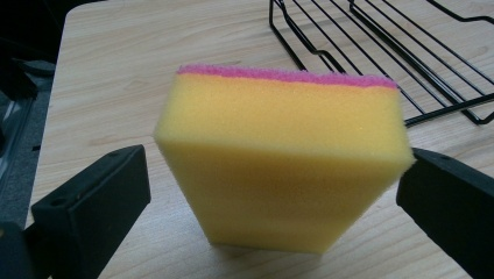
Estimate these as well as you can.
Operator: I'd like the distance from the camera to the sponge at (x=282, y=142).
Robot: Roughly 6.7 centimeters.
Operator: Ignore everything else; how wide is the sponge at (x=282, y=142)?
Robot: Roughly 6.7 centimeters.
